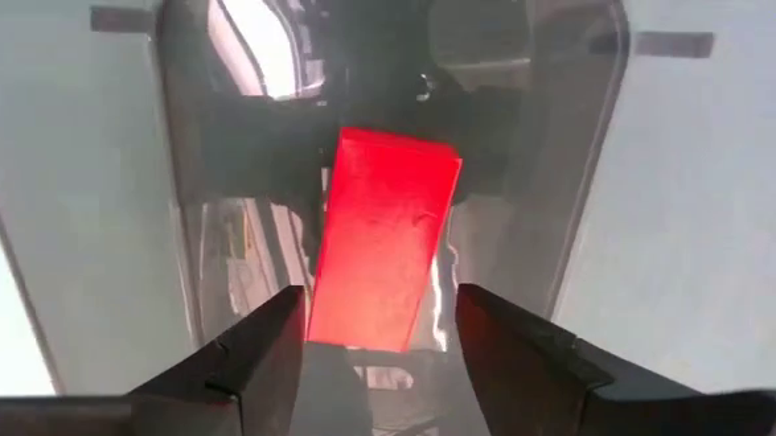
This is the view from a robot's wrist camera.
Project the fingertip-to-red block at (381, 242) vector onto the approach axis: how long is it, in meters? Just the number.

0.010

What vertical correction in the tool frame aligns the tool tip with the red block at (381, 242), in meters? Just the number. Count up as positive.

0.015

